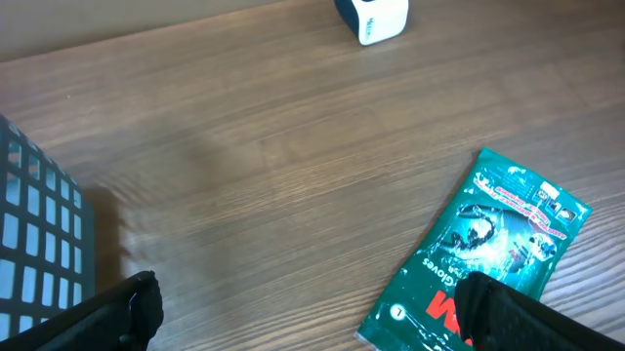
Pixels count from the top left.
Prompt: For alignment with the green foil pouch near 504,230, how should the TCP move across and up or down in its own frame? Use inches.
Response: 9 right and 6 down

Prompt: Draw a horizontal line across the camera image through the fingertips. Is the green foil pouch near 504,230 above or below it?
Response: above

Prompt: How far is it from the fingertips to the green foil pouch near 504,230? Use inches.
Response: 14

